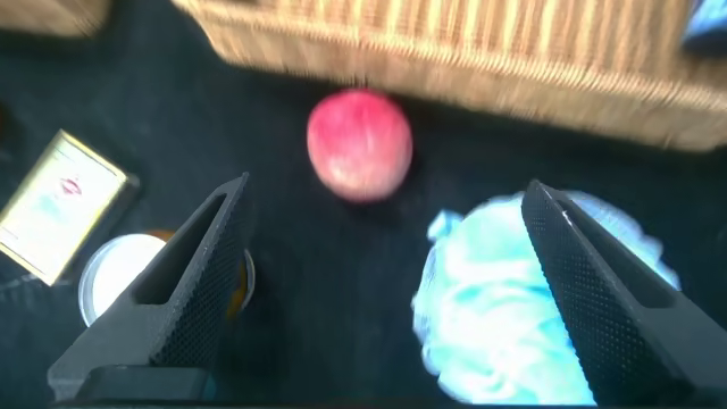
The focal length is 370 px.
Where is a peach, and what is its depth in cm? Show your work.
Location: (360, 144)
Endpoints: (359, 89), (359, 202)
Size in pixels = 202 − 89 = 113 px
Actual size ≈ 7.1 cm
Distance from the camera = focal length × actual size / size in pixels = 370 × 7.1 / 113 = 23.2 cm
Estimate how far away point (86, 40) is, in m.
0.30
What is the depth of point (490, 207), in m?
0.20
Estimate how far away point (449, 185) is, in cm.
27.0
